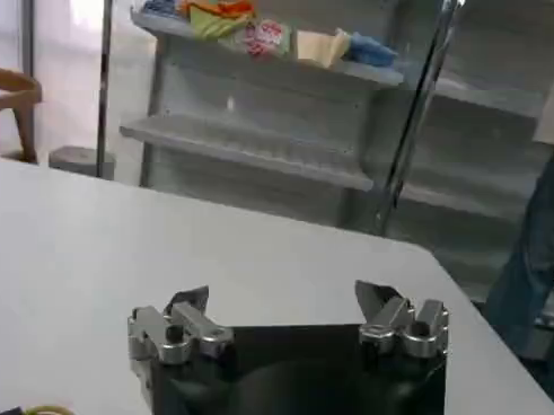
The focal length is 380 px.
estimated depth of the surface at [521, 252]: 125.2 centimeters
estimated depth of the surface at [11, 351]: 26.9 centimeters
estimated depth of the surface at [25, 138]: 152.4 centimeters
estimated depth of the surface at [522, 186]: 162.8 centimeters
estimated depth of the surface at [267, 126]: 160.8 centimeters
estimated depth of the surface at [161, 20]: 116.7 centimeters
